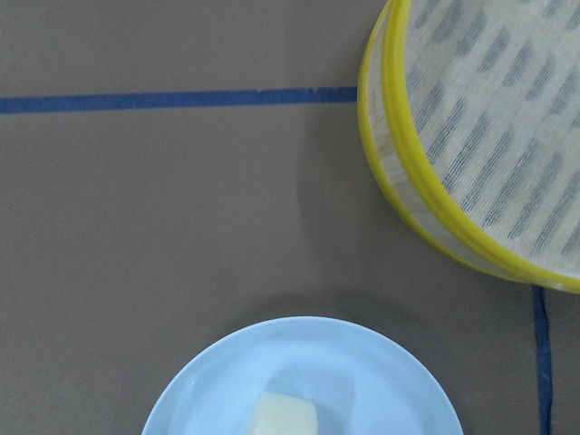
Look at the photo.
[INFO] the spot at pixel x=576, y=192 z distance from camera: 24.9 centimetres.
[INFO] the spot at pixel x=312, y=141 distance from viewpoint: 27.3 centimetres.
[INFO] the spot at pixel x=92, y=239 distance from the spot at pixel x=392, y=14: 21.9 centimetres.
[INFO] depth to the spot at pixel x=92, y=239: 26.6 centimetres.
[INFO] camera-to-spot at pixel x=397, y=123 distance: 20.8 centimetres.
